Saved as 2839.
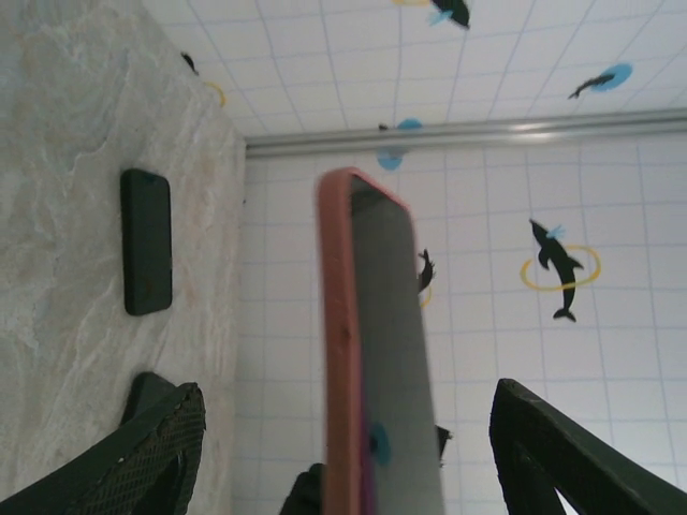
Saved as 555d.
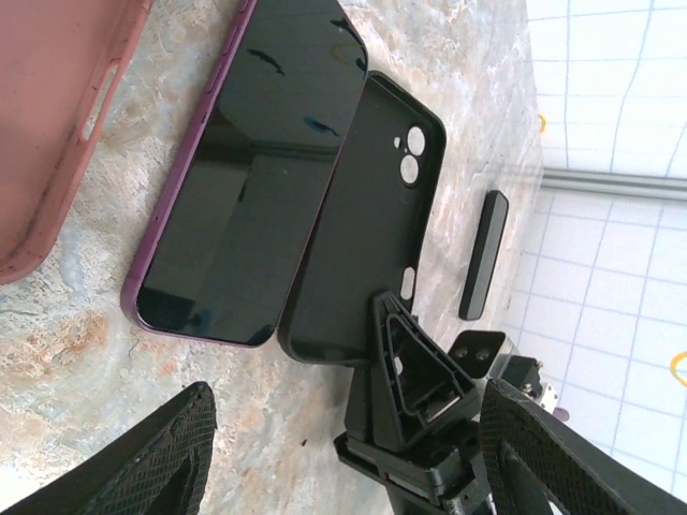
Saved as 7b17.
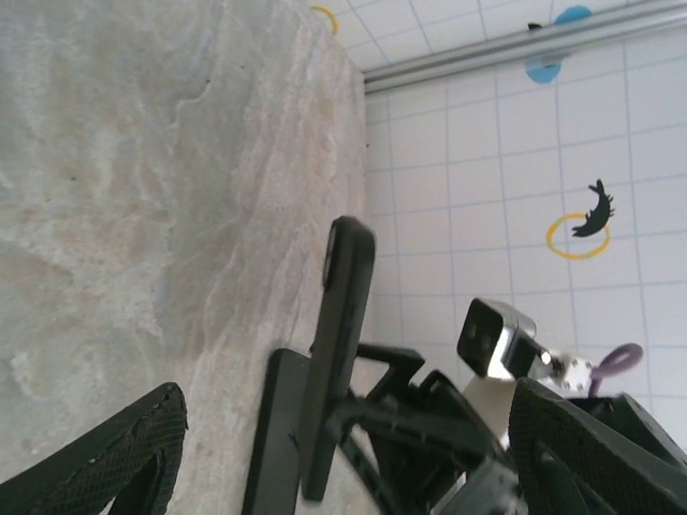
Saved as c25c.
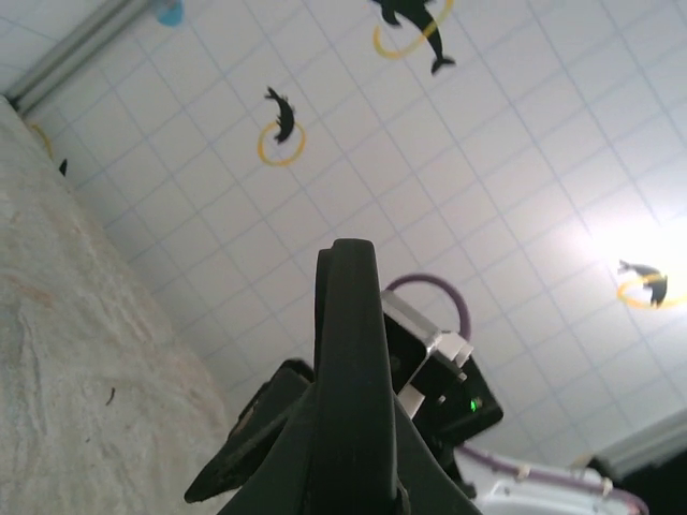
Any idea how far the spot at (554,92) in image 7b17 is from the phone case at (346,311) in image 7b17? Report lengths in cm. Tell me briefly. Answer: 59.3 centimetres or so.
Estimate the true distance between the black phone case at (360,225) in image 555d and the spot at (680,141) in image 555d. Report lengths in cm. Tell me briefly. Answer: Roughly 64.5 centimetres in a straight line.
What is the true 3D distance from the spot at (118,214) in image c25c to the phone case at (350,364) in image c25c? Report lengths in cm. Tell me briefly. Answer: Roughly 74.0 centimetres.
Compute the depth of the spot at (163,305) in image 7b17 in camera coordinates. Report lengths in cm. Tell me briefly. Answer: Depth: 27.3 centimetres.
